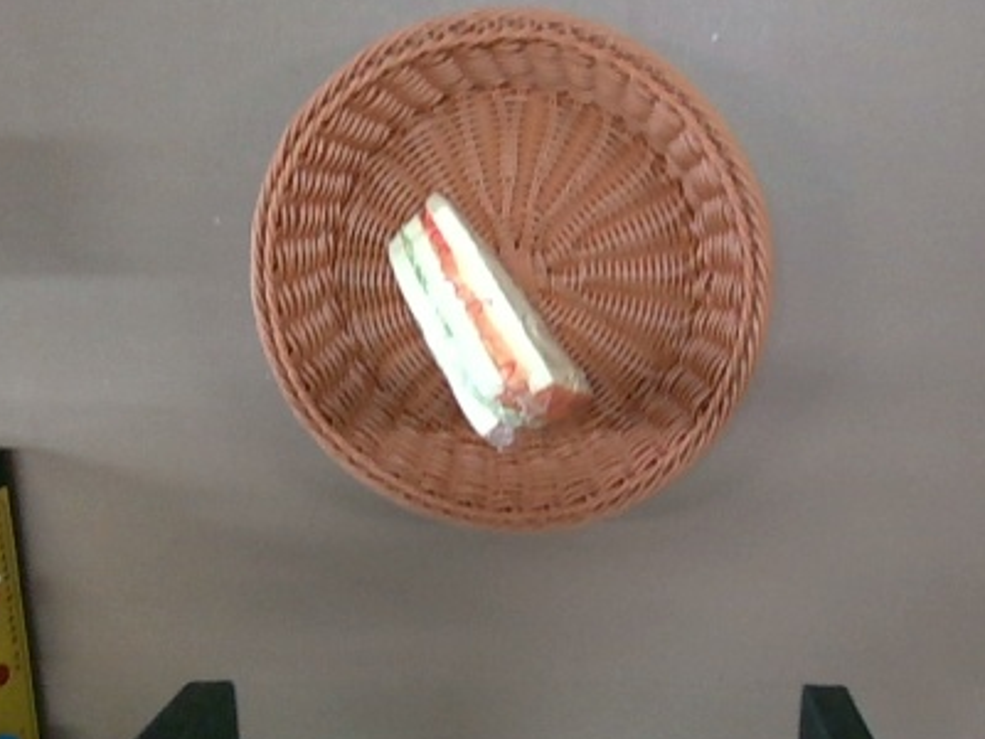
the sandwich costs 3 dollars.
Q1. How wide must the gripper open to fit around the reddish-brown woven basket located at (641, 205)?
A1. 293 mm.

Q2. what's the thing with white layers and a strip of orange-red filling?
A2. a wrapped sandwich

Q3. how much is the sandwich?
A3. 3 dollars

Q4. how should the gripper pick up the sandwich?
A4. gently, without squashing it

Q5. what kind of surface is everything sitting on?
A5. it's all on a plain grey surface.

